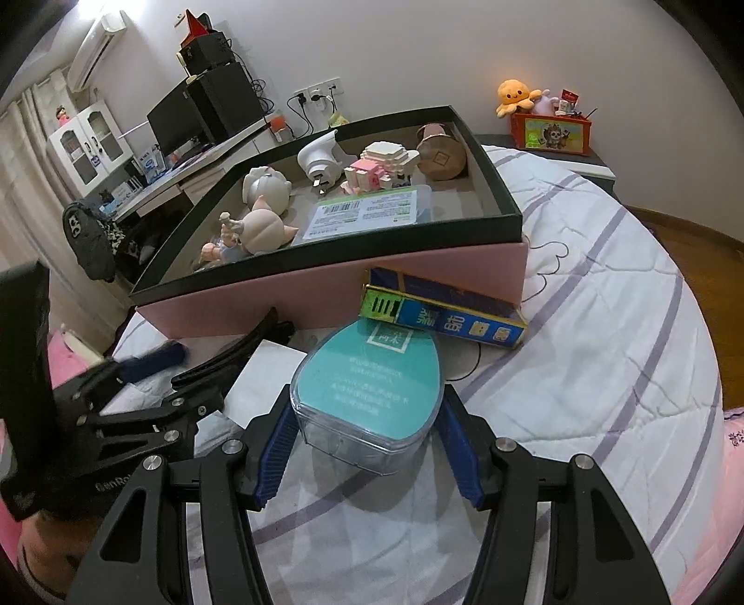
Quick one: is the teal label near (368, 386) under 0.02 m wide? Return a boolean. False
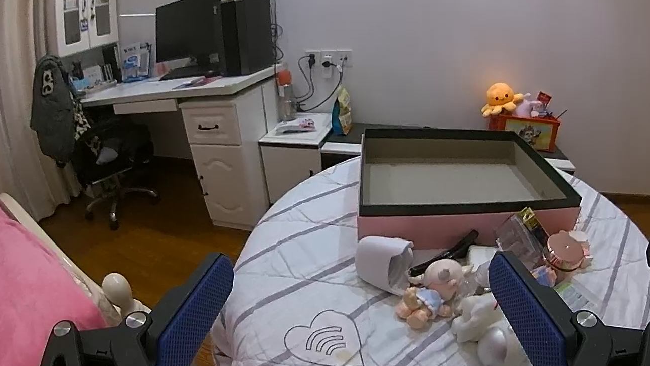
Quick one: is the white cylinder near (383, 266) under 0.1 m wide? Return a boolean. True
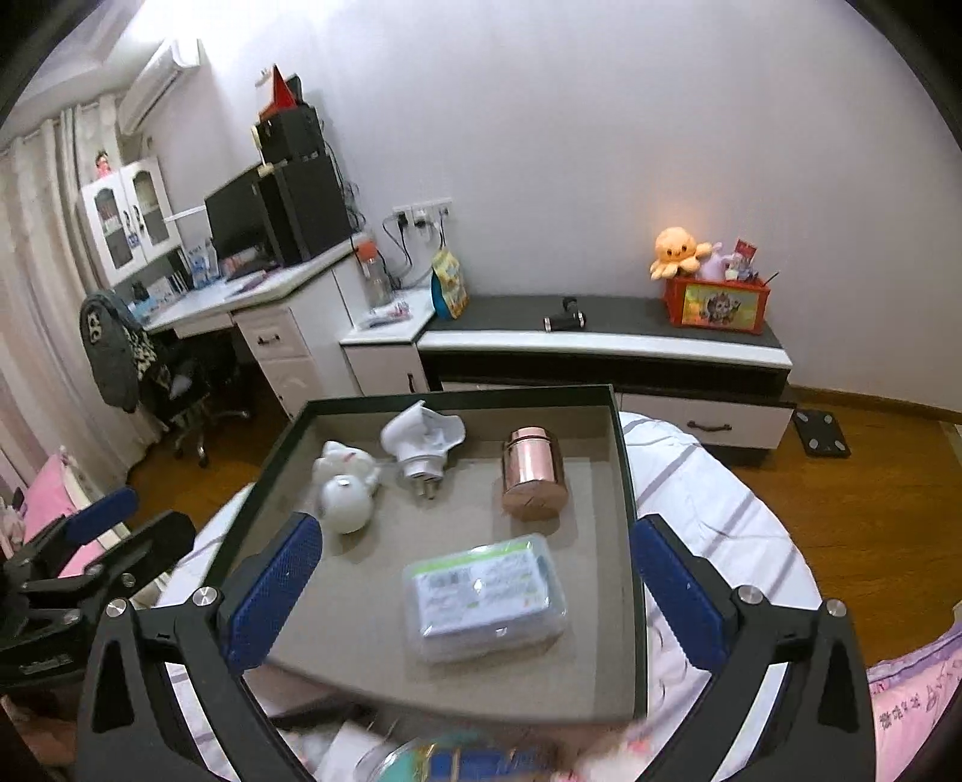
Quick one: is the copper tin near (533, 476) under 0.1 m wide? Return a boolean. True
